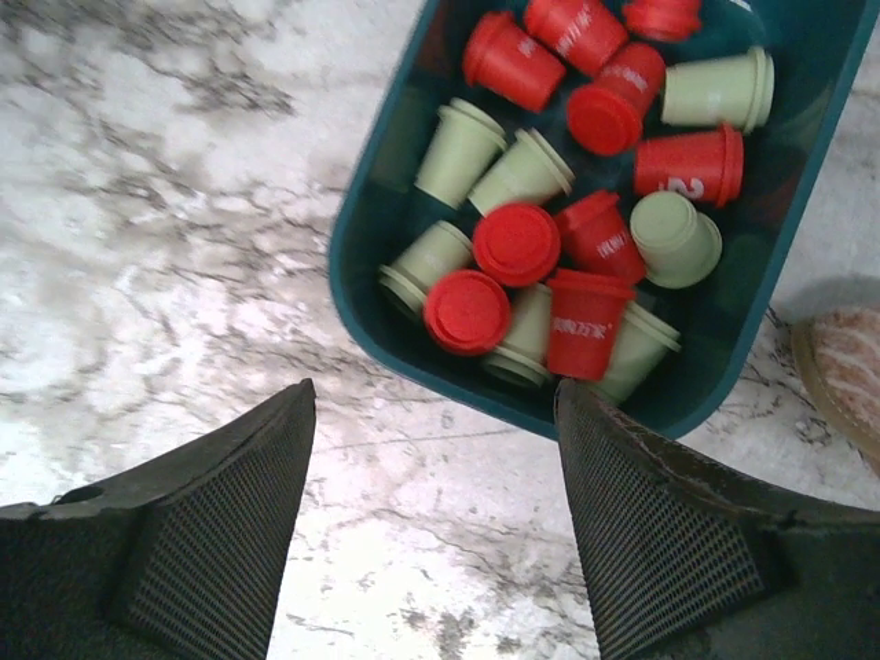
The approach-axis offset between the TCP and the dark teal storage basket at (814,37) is 0.16 m.
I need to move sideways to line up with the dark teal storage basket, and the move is 0.16 m to the right.
